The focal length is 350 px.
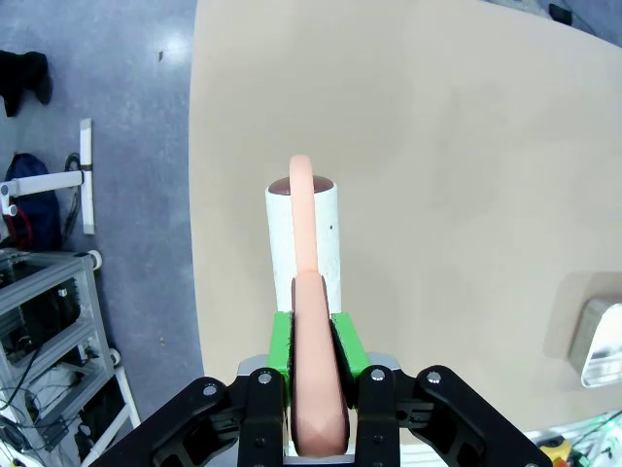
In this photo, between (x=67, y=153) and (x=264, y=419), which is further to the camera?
(x=67, y=153)

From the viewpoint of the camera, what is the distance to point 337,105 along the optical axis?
0.359 meters

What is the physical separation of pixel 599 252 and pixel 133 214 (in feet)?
4.930

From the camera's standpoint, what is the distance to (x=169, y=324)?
4.768ft

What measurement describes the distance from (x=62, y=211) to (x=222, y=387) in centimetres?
171.3

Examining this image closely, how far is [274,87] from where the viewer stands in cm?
35.9

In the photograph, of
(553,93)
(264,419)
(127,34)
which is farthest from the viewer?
(127,34)

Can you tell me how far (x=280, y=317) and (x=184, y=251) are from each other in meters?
1.321

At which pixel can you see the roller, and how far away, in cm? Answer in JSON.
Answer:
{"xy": [302, 234], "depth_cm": 17.4}

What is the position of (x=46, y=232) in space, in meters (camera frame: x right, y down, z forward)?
(-1.232, -0.034, 1.331)

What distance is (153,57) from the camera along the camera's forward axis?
1.191 meters

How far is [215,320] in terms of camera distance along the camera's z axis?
0.425 m

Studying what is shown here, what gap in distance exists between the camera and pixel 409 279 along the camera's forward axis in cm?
39.3

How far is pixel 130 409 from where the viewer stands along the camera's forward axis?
1.556 meters

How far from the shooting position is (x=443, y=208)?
373 mm

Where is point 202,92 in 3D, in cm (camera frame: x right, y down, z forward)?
(-12.1, -16.6, 36.5)

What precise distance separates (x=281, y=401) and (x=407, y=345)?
1.155 feet

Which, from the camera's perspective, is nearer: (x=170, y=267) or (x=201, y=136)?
(x=201, y=136)
